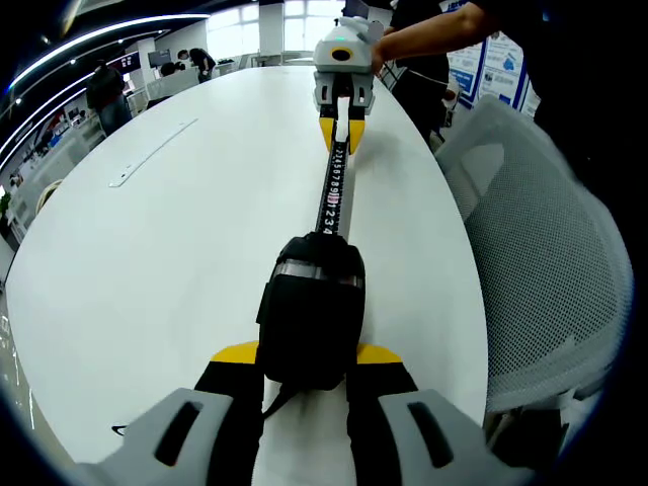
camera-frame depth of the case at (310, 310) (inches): 3.5
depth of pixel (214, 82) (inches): 35.2
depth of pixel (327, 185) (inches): 9.2
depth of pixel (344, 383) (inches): 5.3
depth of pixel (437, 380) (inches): 5.2
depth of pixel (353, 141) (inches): 9.8
